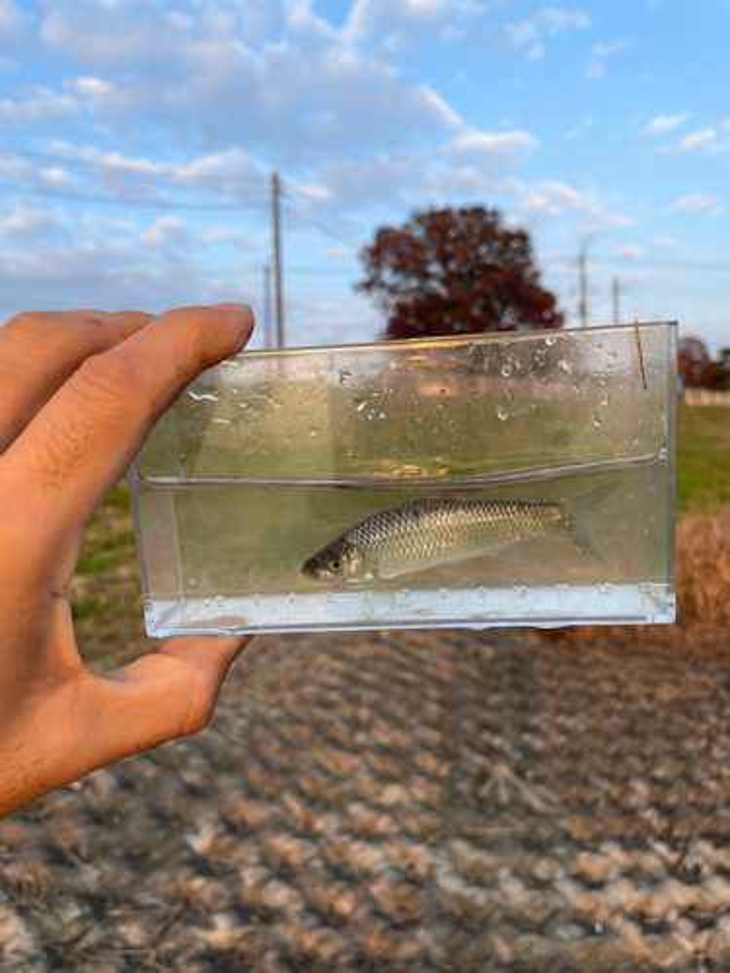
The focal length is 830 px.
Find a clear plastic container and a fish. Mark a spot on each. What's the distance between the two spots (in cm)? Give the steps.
Clear plastic container: pixel (431, 444), depth ≈ 21.5 cm
Fish: pixel (452, 534), depth ≈ 21.7 cm
Gap in the image plane ≈ 2.4 cm
Depth gap = 21.7 − 21.5 = 0.2 cm
Straight-line distance = √(gap in the image plane² + depth gap²) = √(2.4² + 0.2²) = 2.4 cm
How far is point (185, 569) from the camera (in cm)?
21.9
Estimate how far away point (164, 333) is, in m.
0.178
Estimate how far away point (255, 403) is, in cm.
21.6
